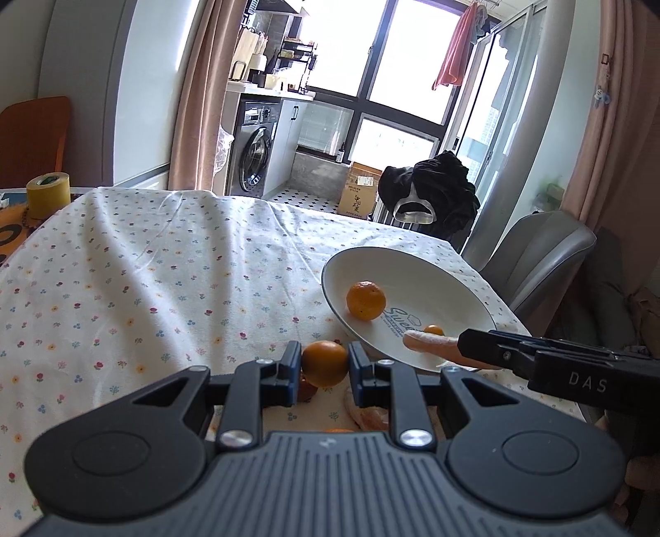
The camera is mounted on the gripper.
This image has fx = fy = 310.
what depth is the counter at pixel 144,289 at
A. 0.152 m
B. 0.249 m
B.
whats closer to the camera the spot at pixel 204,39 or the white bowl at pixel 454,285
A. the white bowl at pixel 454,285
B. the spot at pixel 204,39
A.
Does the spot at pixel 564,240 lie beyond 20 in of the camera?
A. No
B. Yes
B.
